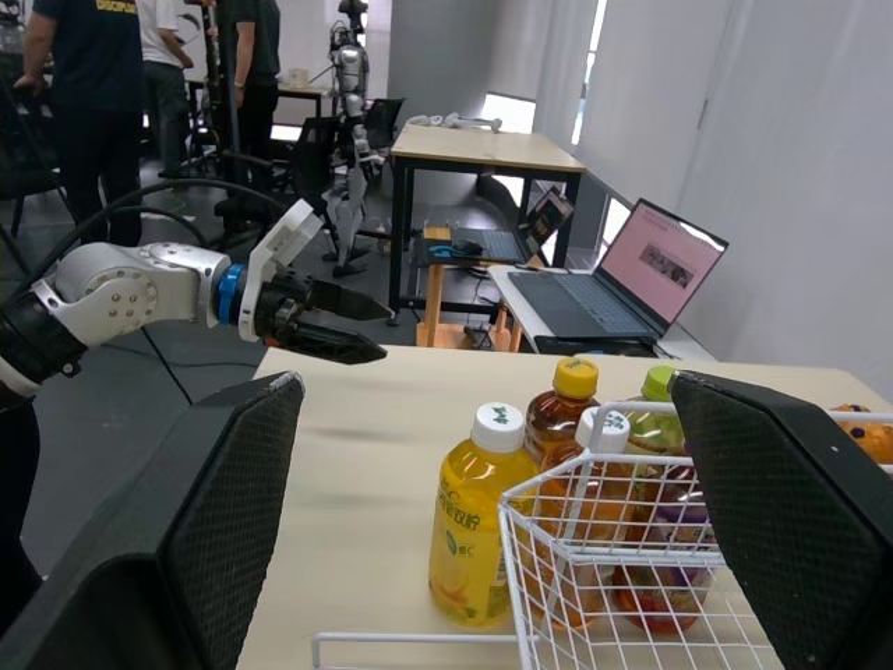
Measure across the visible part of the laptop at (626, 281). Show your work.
Physical size ~ 35.6 cm
Endpoints: (548, 326), (709, 235)
Apparent size = sqrt((709 - 548)**2 + (326 - 235)**2) = 185 px
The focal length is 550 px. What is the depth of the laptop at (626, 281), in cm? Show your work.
Depth = focal length * physical size / apparent size = 550 * 35.6 / 185 = 105.8 cm
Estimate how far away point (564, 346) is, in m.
1.010
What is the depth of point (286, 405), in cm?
9.4
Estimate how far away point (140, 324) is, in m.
0.391
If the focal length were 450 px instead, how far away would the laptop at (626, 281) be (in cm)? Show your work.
Depth = focal length * physical size / apparent size = 450 * 35.6 / 185 = 86.6 cm
